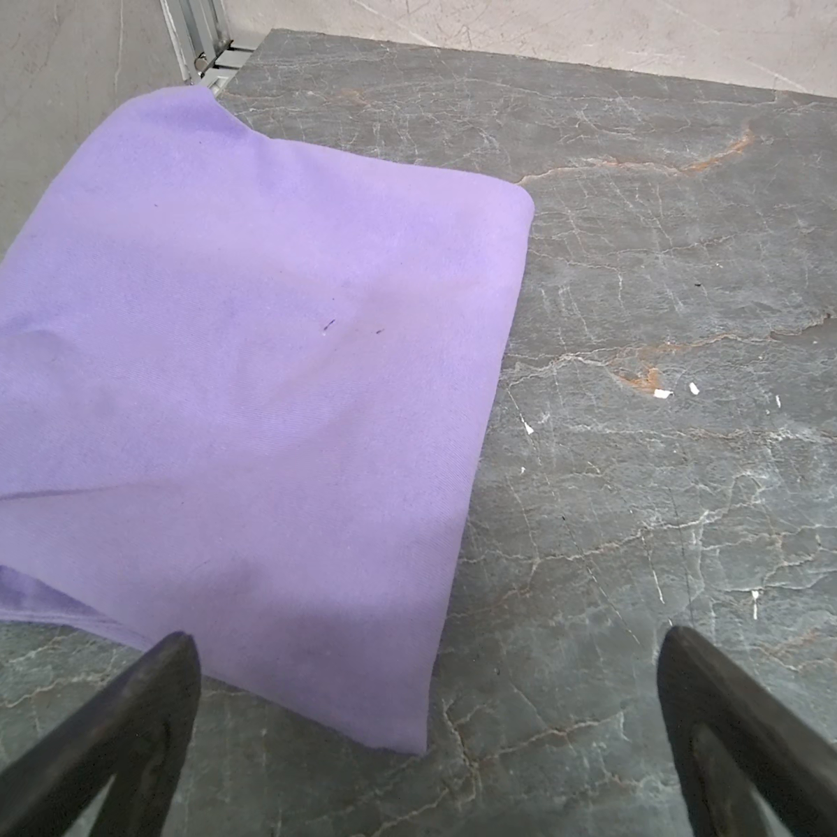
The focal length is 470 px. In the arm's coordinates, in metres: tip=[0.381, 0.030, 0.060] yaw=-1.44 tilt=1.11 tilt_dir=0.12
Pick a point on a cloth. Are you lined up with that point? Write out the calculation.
Cloth: pixel (186, 438)
Spot straight below the gripper: (423, 700)
Error right in the image ≈ -0.079 m
Error up in the image ≈ 0.069 m
Image right, in the arm's axes = (cos(yaw), sin(yaw)) = (cos(-1.44), sin(-1.44)) = (0.130, -0.991)
Image up, in the arm's axes = (-sin(yaw), cos(yaw)) = (0.991, 0.130)
Move = error right × image right + error up × image up = -0.079 × (0.130, -0.991) + 0.069 × (0.991, 0.130) = (0.058, 0.087) m
Goal = tip + move = (0.381, 0.030) + (0.058, 0.087) = (0.439, 0.117) m
Length of the move = √(0.058² + 0.087²) = 0.105 m
Lined up (within 0.02 m)? 0.105 ≥ 0.02, so no
